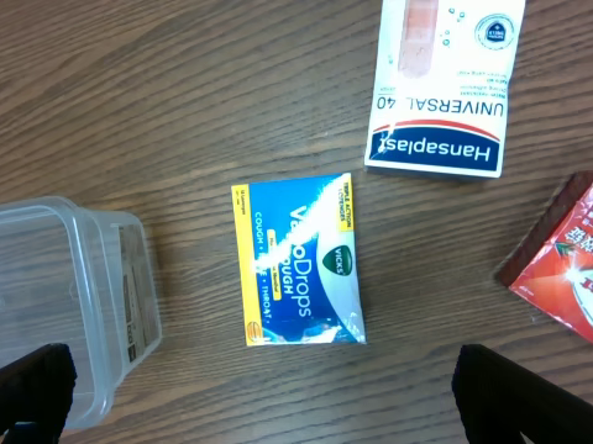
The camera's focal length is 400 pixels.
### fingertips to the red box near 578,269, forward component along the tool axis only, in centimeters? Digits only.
12.9

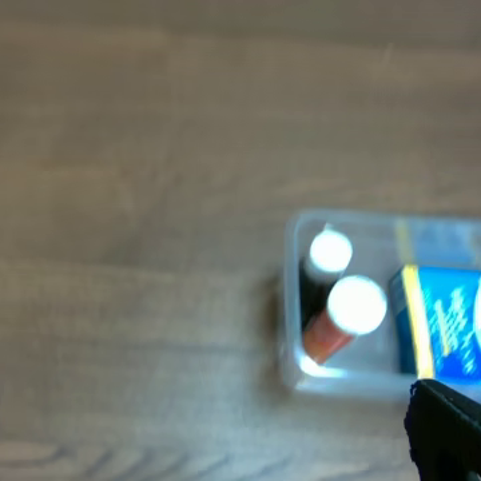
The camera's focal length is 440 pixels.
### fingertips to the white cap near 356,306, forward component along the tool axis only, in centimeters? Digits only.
15.0

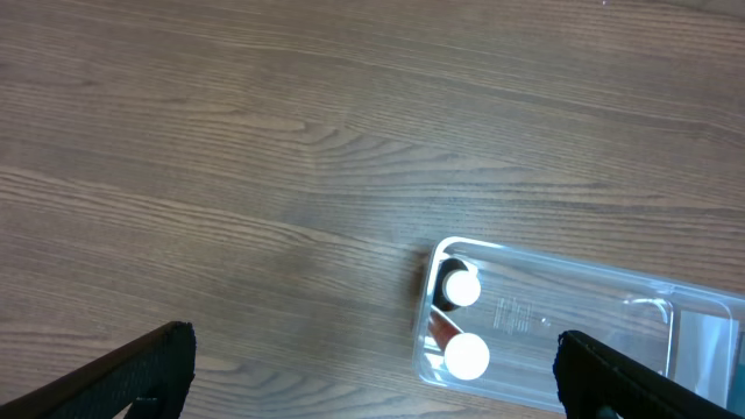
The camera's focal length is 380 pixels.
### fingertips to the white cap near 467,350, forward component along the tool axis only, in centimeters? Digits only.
14.0

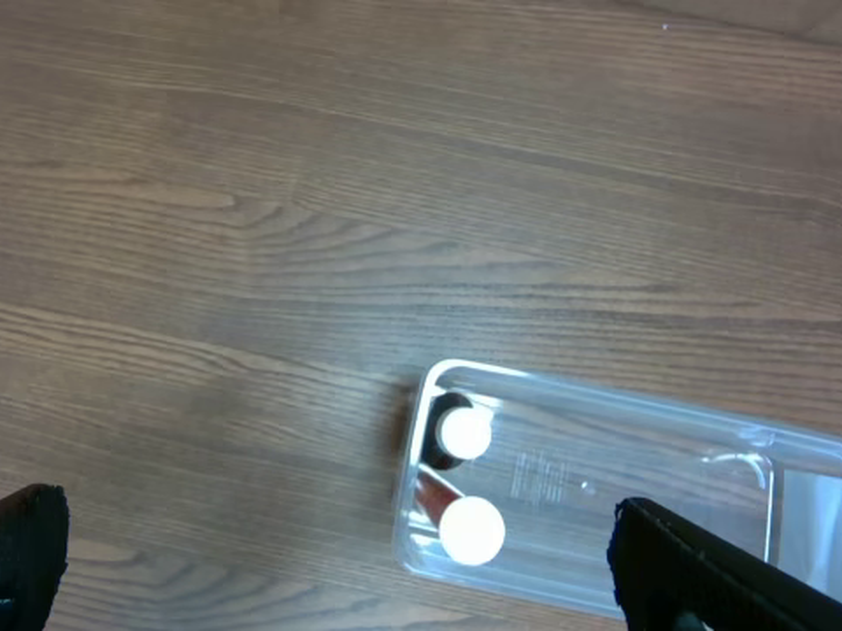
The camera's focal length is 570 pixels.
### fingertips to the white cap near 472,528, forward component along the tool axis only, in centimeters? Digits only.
14.7

